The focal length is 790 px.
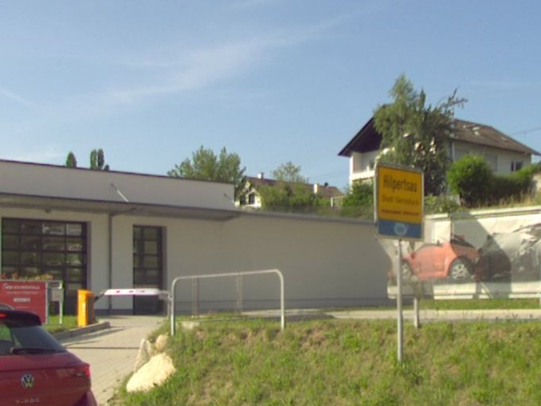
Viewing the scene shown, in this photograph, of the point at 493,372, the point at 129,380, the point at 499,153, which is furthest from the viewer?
the point at 499,153

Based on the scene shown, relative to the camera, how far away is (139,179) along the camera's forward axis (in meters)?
36.0

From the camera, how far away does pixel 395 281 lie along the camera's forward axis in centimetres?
994

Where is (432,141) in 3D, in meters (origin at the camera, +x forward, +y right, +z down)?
(62.96, 12.41, -4.47)

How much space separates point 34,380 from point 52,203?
26725 mm

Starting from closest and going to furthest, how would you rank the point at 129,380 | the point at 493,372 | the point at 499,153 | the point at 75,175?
the point at 129,380 → the point at 493,372 → the point at 75,175 → the point at 499,153

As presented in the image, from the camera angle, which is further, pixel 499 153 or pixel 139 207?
pixel 499 153

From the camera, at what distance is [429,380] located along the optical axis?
28.4 ft

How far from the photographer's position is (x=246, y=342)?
1085cm

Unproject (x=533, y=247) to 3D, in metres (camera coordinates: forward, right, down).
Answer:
(9.02, 2.92, 0.49)

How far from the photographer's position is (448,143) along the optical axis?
63.4 metres

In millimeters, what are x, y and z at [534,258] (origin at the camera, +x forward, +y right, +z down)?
(9018, 2927, 605)

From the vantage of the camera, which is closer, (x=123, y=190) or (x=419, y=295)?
(x=419, y=295)

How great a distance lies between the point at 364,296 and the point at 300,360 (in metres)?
1.14

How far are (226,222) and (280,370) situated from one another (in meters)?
28.2

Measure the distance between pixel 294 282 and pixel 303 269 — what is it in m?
0.23

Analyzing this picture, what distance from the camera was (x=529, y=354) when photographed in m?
8.35

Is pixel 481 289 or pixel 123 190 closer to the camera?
pixel 481 289

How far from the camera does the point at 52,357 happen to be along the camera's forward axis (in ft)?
17.3

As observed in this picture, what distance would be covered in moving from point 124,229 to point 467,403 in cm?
2841

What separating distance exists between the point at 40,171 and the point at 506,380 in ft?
91.5

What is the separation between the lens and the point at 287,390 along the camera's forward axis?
936 cm

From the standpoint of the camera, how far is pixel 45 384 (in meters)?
4.92
